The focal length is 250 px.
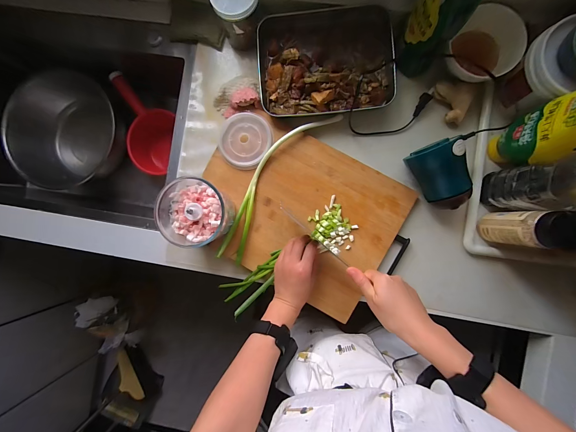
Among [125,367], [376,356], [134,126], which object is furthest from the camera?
[125,367]

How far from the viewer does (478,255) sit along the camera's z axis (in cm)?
50.7

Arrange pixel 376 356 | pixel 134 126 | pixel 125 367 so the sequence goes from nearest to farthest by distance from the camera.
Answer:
pixel 376 356 → pixel 134 126 → pixel 125 367

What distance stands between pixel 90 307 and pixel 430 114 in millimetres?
1428

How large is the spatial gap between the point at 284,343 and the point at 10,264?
1.029m

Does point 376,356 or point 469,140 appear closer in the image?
point 376,356

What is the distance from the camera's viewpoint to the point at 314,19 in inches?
20.77

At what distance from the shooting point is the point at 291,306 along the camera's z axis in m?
0.433

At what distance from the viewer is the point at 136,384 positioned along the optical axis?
1.300m

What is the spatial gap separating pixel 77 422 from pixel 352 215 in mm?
1740

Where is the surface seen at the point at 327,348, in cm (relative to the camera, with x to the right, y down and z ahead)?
(7.0, 23.2, 44.8)

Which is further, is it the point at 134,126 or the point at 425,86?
the point at 134,126

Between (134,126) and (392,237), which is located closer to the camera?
(392,237)

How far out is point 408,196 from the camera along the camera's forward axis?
49.9cm

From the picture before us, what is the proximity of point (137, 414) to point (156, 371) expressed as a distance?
0.669 feet

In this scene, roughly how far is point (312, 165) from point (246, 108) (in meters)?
0.182

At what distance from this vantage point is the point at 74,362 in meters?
1.167

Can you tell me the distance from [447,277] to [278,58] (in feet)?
1.844

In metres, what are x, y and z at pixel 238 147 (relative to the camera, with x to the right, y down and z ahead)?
(-0.098, -0.138, 0.513)

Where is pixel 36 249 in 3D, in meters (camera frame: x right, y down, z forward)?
(-0.923, 0.121, 0.936)

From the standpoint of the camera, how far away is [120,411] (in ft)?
4.283

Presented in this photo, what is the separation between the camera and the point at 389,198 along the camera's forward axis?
19.70 inches

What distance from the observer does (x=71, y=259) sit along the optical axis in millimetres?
1074
